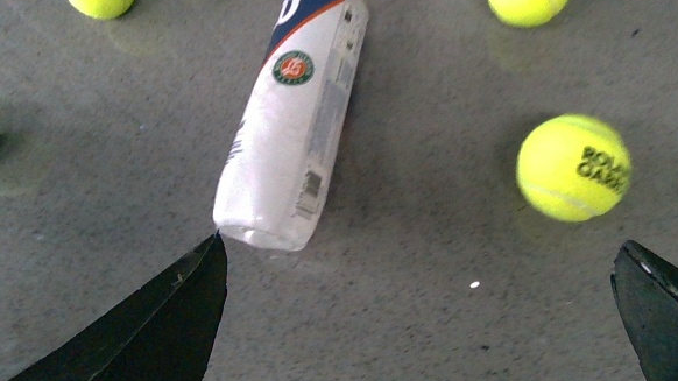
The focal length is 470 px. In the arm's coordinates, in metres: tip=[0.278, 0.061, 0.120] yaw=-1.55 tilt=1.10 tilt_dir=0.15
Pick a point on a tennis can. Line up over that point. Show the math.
Tennis can: pixel (298, 115)
Spot straight below the gripper: (466, 372)
Gap right in the image: about -0.096 m
Gap up in the image: about 0.153 m
Image right, in the arm's axes = (cos(yaw), sin(yaw)) = (cos(-1.55), sin(-1.55)) = (0.021, -1.000)
Image up, in the arm's axes = (-sin(yaw), cos(yaw)) = (1.000, 0.021)
Move = gap right * image right + gap up * image up = -0.096 * (0.021, -1.000) + 0.153 * (1.000, 0.021) = (0.151, 0.099) m
Goal = tip + move = (0.278, 0.061) + (0.151, 0.099) = (0.429, 0.160) m
Length of the move = sqrt(0.151^2 + 0.099^2) = 0.181 m
Lined up before the move (within 0.02 m)? 0.181 >= 0.02, so no
